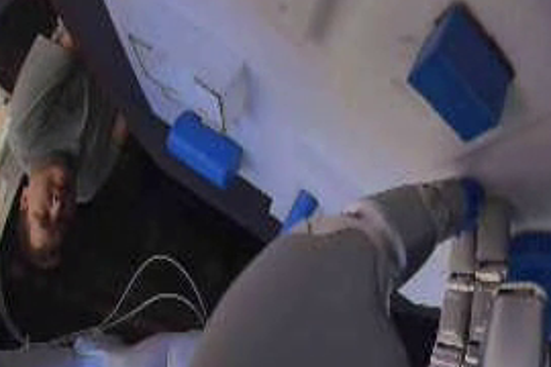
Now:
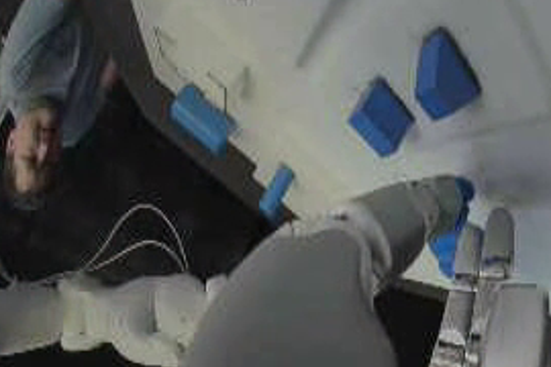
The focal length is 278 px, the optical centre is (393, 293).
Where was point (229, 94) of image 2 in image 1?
[226, 105]
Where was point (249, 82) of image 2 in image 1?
[252, 86]
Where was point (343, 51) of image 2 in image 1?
out of view
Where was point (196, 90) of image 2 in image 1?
[193, 116]
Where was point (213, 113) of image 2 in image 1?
[212, 138]
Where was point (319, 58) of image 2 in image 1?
[347, 8]
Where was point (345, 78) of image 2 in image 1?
[392, 29]
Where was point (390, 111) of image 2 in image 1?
[484, 58]
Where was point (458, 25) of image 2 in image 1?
out of view
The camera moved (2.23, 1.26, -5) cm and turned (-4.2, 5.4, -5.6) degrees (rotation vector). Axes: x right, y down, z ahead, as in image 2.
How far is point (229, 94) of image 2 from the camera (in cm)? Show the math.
Match in image 1: (226, 105)
Lens distortion: too large to triangulate
Estimated depth: about 14.7 cm
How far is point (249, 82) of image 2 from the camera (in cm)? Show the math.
Match in image 1: (252, 86)
Lens distortion: too large to triangulate
Estimated depth: about 15.5 cm
